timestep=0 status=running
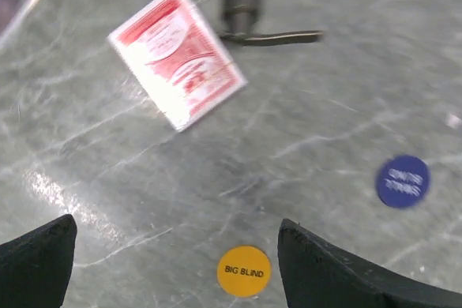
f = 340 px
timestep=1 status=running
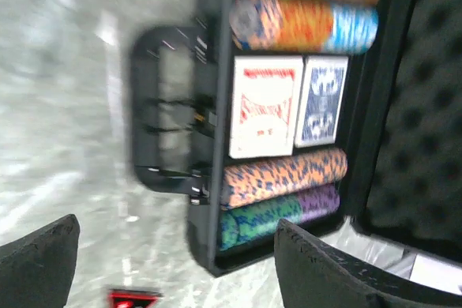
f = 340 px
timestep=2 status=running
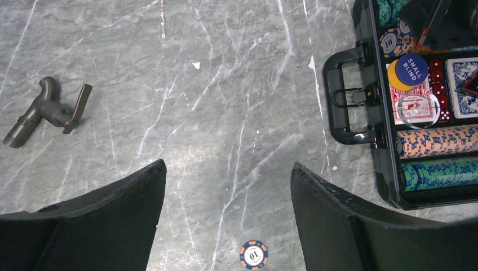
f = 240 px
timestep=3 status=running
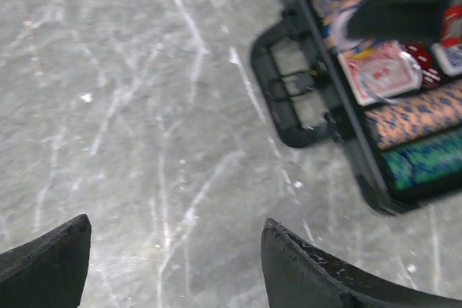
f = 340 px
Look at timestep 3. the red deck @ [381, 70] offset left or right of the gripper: Right by 203 millimeters
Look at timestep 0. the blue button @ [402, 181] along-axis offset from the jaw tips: 110 millimeters
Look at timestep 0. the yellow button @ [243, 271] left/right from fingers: Right by 53 millimeters
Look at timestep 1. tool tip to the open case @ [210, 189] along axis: 105 millimeters
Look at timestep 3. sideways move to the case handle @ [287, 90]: Right by 108 millimeters
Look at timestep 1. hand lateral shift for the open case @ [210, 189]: Right by 23 millimeters
